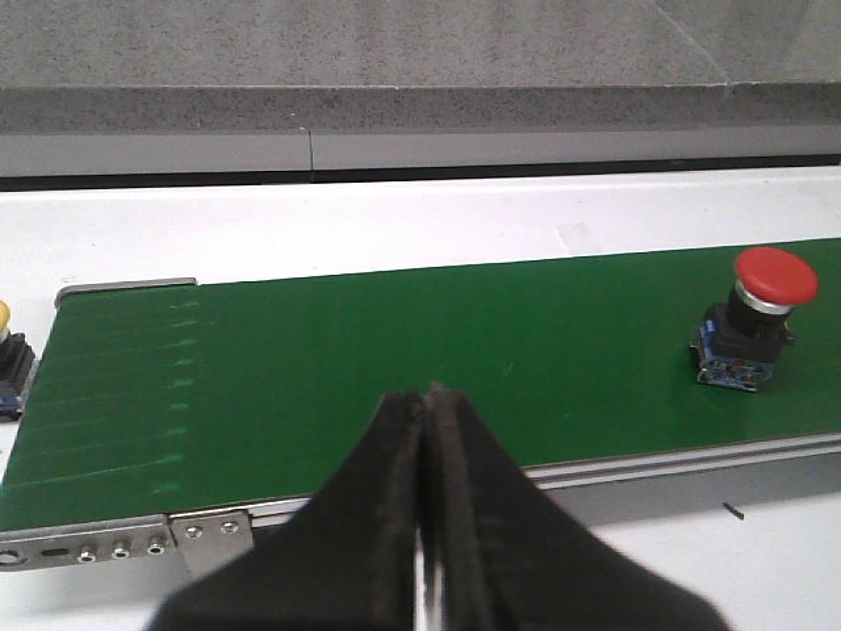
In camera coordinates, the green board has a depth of thirty-three centimetres.
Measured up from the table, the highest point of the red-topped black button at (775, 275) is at thirteen centimetres.
